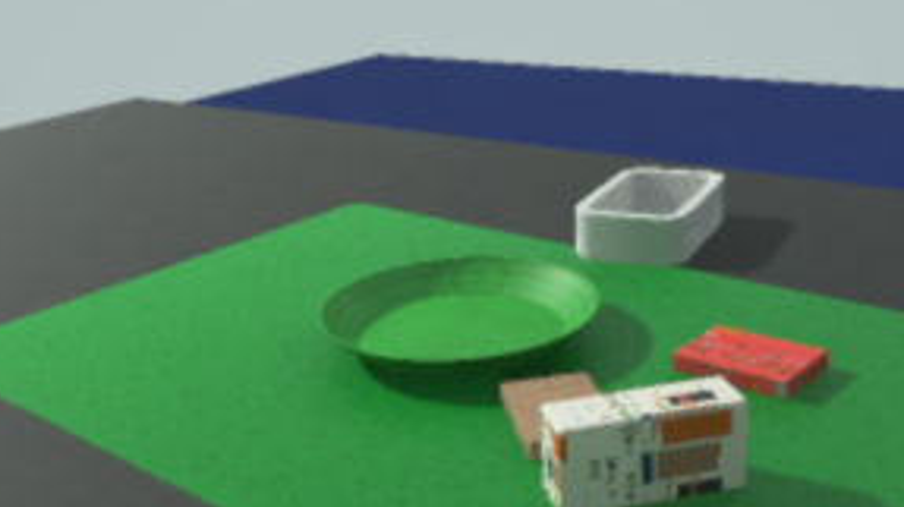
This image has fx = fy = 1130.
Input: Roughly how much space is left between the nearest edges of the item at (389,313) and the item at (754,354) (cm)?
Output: 4.1
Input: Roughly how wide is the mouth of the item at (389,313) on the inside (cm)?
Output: 12.9
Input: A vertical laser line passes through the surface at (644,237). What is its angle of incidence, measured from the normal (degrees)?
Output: 90
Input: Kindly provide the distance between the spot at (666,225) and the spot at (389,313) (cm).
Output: 15.4
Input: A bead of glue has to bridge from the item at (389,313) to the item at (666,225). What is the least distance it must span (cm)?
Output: 5.3
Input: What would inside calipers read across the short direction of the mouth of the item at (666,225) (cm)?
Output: 5.0
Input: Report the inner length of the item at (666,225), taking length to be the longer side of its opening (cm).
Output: 8.3
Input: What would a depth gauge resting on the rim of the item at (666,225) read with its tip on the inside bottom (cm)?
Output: 2.0
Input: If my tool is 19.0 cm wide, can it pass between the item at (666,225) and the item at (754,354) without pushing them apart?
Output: no
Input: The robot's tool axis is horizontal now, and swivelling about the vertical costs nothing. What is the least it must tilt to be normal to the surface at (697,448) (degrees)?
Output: 0
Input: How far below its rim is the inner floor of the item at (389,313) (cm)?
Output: 1.4
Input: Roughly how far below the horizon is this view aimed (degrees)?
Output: 19
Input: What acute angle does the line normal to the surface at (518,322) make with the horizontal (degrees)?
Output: 90
